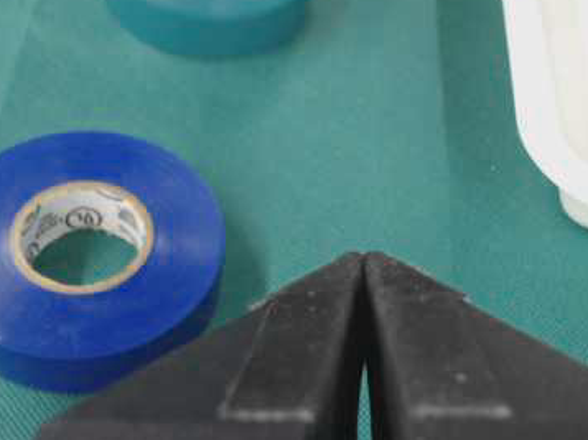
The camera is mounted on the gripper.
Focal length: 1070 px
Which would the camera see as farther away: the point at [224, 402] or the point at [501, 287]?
point at [501, 287]
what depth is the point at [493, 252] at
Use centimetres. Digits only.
31.4
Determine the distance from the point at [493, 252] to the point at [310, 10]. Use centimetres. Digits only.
11.4
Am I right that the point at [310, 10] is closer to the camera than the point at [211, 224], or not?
No
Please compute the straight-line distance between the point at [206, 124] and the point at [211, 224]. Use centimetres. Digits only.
5.9
